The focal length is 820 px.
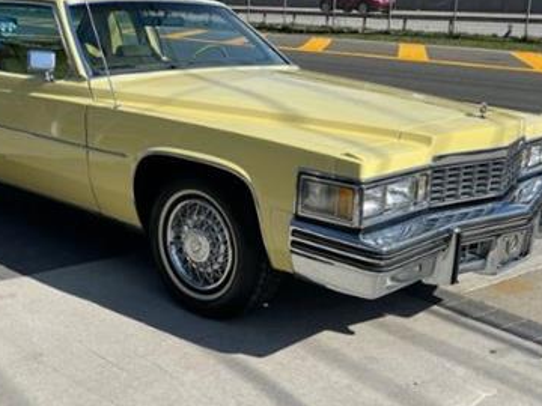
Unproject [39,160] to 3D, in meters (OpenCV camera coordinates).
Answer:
(-1.34, -0.25, 4.67)

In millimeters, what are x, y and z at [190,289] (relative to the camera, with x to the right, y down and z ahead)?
(-405, 433, 4130)

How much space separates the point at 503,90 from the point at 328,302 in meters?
9.66

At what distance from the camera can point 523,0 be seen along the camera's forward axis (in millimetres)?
38682

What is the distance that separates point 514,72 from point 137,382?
13824 millimetres

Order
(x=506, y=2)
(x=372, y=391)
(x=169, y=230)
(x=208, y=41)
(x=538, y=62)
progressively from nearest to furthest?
(x=372, y=391) → (x=169, y=230) → (x=208, y=41) → (x=538, y=62) → (x=506, y=2)

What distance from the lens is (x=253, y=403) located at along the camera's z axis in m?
3.34

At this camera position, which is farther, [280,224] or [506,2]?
[506,2]

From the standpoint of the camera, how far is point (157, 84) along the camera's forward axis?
171 inches

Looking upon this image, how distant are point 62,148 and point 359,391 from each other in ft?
6.95

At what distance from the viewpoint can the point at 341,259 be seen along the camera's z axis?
3.34 m

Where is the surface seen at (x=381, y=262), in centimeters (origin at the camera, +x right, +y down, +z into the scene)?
(43, 23, 330)

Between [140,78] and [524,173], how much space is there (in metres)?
2.09

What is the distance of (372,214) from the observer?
337 centimetres

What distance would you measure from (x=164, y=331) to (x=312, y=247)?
3.17ft

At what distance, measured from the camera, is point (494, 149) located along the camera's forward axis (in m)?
3.90

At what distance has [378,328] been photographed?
412 centimetres

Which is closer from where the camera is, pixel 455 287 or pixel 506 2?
pixel 455 287

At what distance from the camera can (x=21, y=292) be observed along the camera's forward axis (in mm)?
4338

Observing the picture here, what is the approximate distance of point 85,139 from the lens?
4.33 meters

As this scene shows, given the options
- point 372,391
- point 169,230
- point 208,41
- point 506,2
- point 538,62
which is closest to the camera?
point 372,391

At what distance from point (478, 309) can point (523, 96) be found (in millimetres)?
8788

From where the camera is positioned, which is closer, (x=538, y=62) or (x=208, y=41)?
(x=208, y=41)
